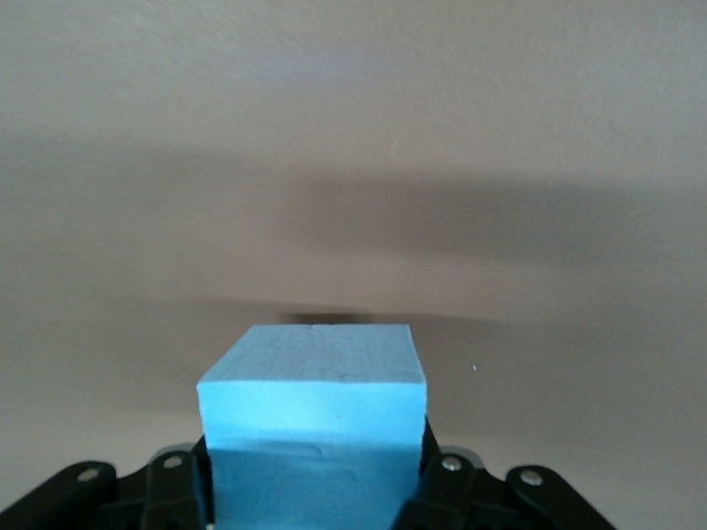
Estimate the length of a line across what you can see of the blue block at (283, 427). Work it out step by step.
Actual span ≈ 6.4 cm
Endpoints: (203, 427), (423, 427)
Apparent span = 423 − 203 = 220 px
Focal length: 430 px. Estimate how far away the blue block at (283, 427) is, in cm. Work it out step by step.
Depth = focal length × actual span ÷ apparent span = 430 × 6.4 ÷ 220 = 12.5 cm
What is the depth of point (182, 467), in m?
0.11
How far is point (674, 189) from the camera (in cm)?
17.3
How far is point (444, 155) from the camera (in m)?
0.17
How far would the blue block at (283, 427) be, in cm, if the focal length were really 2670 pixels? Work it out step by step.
Depth = focal length × actual span ÷ apparent span = 2670 × 6.4 ÷ 220 = 77.7 cm
